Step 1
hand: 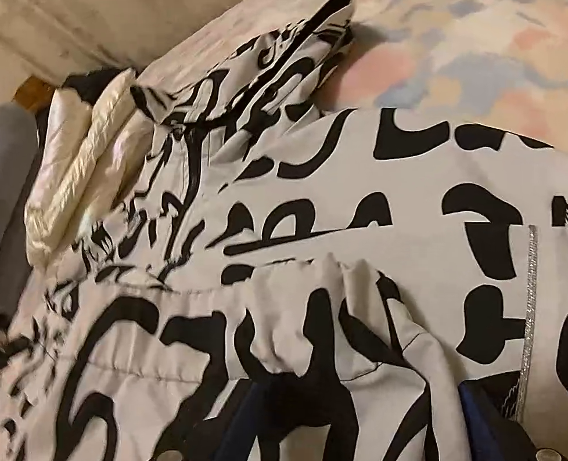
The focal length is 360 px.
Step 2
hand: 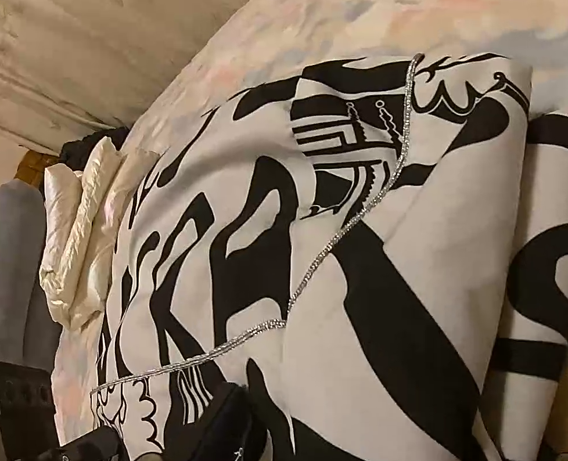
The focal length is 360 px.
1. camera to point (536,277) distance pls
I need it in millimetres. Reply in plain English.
It's roughly 77 millimetres from the lens.
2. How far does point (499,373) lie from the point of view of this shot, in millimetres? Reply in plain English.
73 millimetres, roughly.
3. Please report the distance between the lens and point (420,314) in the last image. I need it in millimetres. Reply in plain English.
Roughly 73 millimetres from the viewpoint.
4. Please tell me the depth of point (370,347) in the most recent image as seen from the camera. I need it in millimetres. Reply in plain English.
76 millimetres from the camera.
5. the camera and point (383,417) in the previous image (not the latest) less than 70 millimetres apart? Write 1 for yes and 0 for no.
0
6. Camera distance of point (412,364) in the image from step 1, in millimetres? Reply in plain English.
104 millimetres from the camera.
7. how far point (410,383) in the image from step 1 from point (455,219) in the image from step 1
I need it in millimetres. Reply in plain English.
Close to 75 millimetres.
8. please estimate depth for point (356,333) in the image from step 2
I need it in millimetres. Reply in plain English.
It's roughly 79 millimetres from the lens.
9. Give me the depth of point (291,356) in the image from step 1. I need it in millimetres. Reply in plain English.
About 127 millimetres from the camera.
